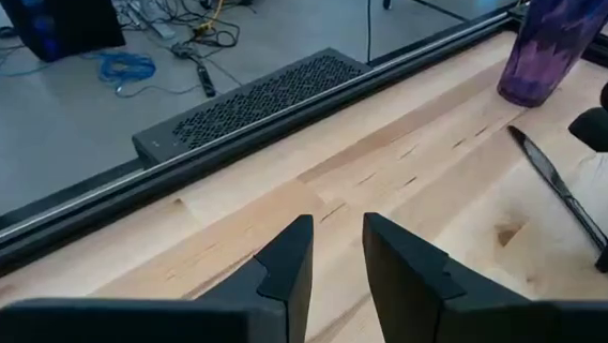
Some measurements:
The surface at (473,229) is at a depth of 31 cm.
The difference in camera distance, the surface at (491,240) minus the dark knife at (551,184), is -5 cm.
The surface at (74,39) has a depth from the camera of 200 cm.
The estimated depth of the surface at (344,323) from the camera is 25 cm.
